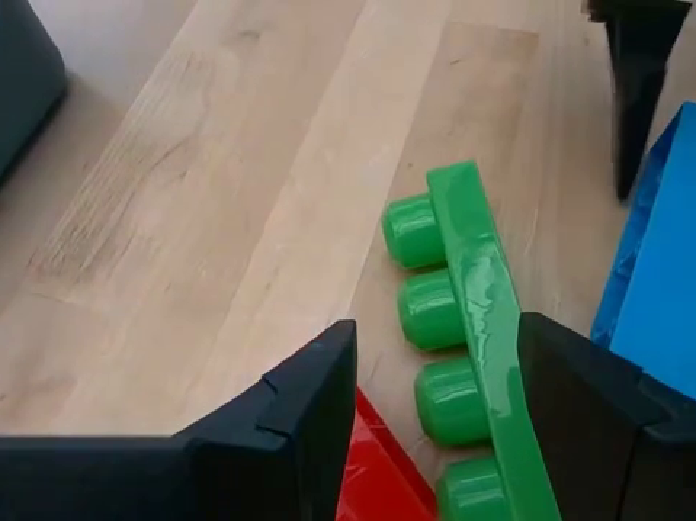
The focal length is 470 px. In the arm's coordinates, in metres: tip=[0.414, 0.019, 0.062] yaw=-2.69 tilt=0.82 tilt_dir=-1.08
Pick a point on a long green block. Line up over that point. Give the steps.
Long green block: at (475, 356)
Where the gripper would land: (422, 386)
Gap right in the picture ≈ 0.016 m
Gap up in the picture ≈ 0.007 m
Picture right, in the arm's axes = (cos(yaw), sin(yaw)) = (cos(-2.69), sin(-2.69)) = (-0.900, -0.436)
Picture up, in the arm's axes = (-sin(yaw), cos(yaw)) = (0.436, -0.900)
Move = gap right × picture right + gap up × picture up = 0.016 × (-0.900, -0.436) + 0.007 × (0.436, -0.900) = (-0.011, -0.013) m
New position = tip + move = (0.414, 0.019) + (-0.011, -0.013) = (0.403, 0.006) m
Length of the move = √((-0.011)² + (-0.013)²) = 0.017 m
Lined up to begin with (within 0.02 m)? 0.017 < 0.02, so yes
